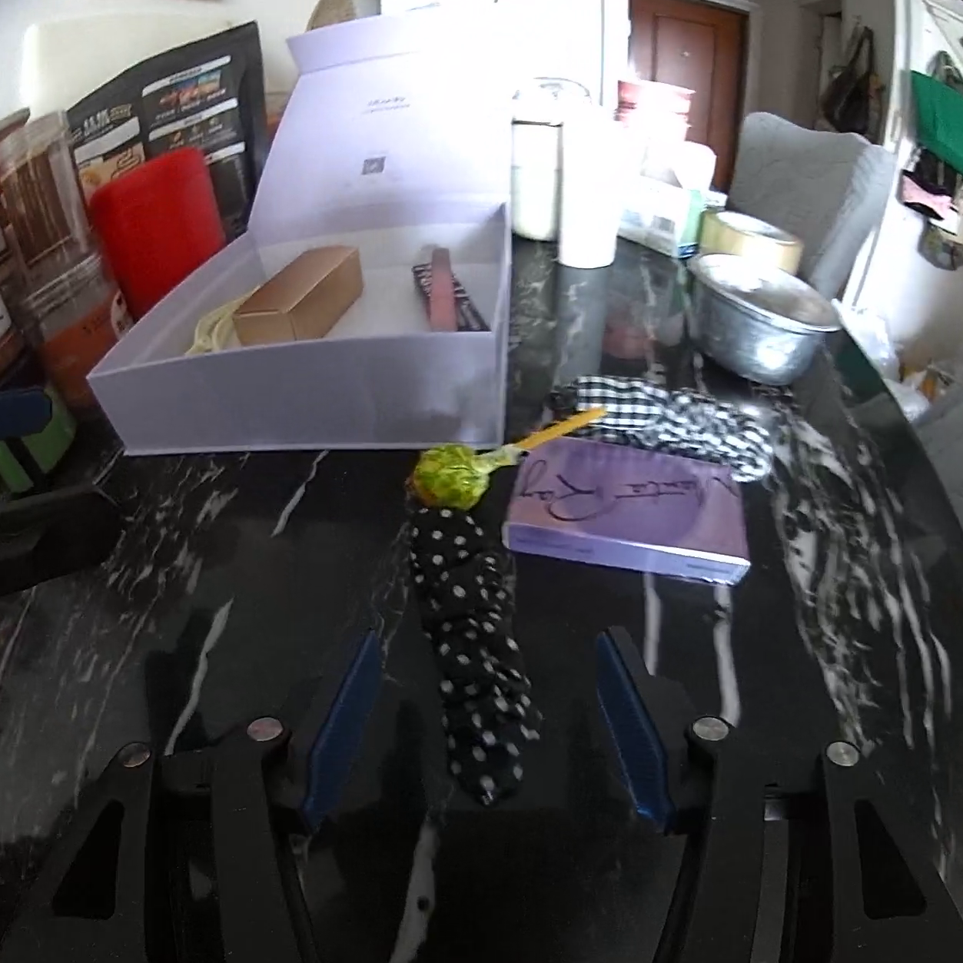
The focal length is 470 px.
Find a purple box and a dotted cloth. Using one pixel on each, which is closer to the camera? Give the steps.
Purple box: at (598, 503), depth ≈ 16.9 cm
Dotted cloth: at (491, 718), depth ≈ 11.3 cm
Compare the depths: 11.3 < 16.9
Answer: dotted cloth
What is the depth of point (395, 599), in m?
0.164
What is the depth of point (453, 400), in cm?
19.2
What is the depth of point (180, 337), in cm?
25.7
